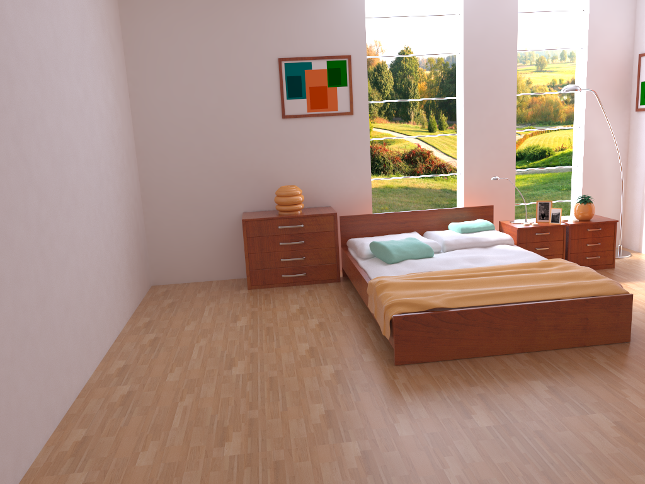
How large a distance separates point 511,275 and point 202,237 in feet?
9.12

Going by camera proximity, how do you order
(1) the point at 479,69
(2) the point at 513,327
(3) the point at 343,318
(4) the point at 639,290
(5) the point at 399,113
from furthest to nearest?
(5) the point at 399,113 > (1) the point at 479,69 > (4) the point at 639,290 > (3) the point at 343,318 > (2) the point at 513,327

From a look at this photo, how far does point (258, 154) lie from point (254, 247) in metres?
0.88

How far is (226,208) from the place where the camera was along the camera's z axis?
509 cm

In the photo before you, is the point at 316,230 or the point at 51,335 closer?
the point at 51,335

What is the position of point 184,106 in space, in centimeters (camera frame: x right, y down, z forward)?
(-120, -118, 488)

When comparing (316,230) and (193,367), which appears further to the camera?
(316,230)

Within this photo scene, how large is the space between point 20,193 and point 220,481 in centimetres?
152

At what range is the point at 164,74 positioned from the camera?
4809 mm

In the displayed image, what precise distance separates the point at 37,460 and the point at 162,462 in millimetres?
568

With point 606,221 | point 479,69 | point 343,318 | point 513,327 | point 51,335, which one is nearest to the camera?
point 51,335

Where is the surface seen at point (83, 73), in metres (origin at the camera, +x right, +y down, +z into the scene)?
(-1.52, -1.07, 3.55)

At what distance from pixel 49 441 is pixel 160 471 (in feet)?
2.14

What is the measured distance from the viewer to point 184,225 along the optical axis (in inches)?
200

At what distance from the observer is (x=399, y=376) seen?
3.03m

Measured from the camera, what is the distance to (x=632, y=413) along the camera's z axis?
253cm

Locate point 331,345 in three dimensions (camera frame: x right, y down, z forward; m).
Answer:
(0.06, 0.65, 3.52)

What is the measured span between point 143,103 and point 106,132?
93cm

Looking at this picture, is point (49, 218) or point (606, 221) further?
point (606, 221)

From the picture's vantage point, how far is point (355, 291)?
4.63 m

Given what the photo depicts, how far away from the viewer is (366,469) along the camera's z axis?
2.23 metres

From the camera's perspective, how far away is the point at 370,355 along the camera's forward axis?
3332mm

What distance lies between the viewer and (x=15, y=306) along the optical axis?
7.72ft
